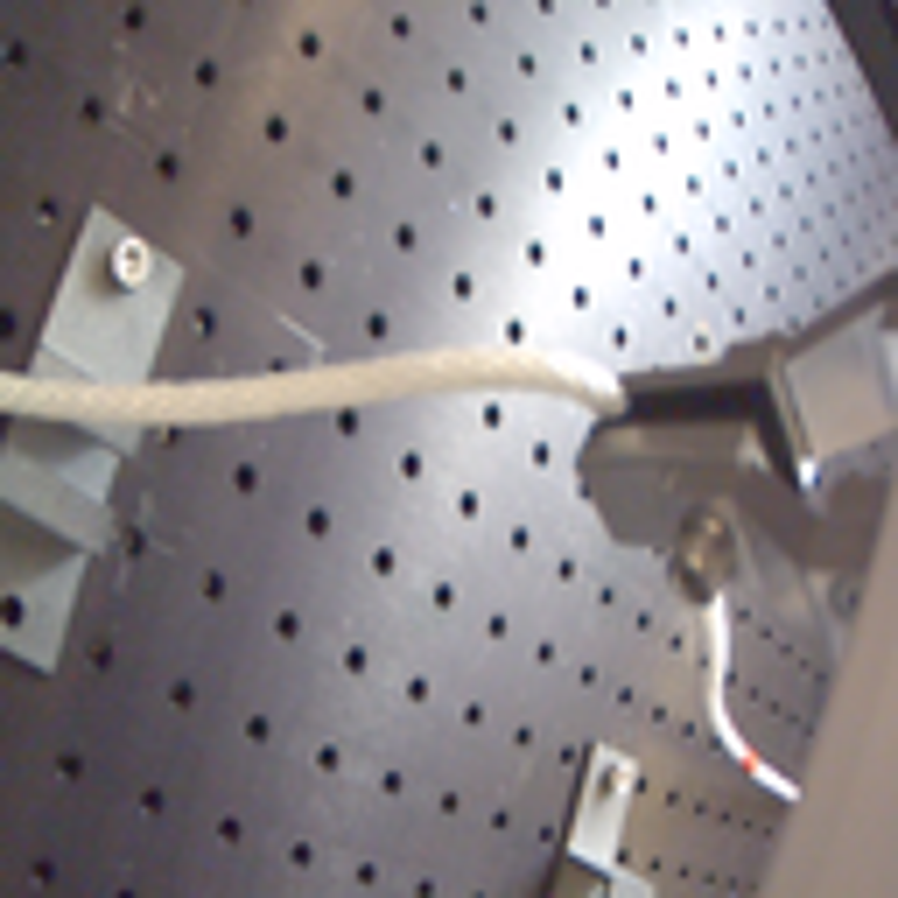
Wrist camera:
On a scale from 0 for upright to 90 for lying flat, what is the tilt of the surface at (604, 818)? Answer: ~89 degrees
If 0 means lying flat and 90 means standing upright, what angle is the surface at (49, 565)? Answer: ~2 degrees
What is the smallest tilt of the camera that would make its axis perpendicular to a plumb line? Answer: ~55 degrees
